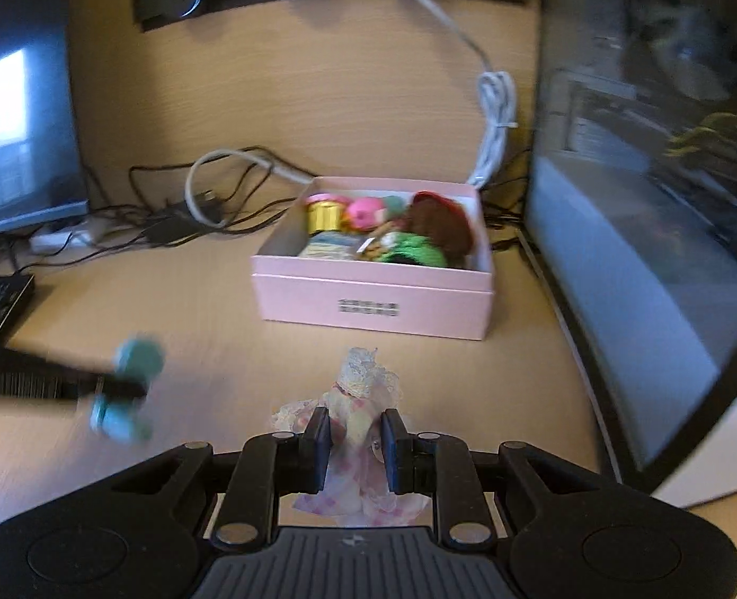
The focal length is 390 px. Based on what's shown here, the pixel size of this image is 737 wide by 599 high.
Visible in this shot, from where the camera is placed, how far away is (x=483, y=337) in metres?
0.34

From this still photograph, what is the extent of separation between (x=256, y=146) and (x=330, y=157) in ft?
0.33

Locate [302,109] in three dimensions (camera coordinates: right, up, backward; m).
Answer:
(-0.083, 0.246, -0.465)

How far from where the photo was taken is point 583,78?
10.40 inches

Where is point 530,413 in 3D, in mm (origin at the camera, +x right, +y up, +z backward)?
(122, -84, -271)

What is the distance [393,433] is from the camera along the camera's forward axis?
10.4 centimetres

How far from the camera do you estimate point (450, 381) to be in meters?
0.30

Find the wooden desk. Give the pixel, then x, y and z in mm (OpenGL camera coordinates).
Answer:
(221, 98), at (-192, 272, -454)

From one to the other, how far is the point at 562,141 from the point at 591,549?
0.37 m

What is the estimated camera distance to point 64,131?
0.34 m

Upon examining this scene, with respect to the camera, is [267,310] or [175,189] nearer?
[267,310]

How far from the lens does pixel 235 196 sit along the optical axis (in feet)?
1.77

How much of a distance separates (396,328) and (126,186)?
494 millimetres

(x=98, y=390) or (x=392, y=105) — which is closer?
(x=98, y=390)

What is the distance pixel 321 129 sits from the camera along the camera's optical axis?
1.575 feet

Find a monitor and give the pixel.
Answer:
[666, 230]

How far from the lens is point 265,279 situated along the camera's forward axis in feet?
1.08

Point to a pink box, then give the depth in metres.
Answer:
(375, 299), 0.325 metres

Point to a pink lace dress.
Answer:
(359, 389)

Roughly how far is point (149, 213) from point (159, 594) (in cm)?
61.8

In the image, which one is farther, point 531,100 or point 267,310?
point 531,100
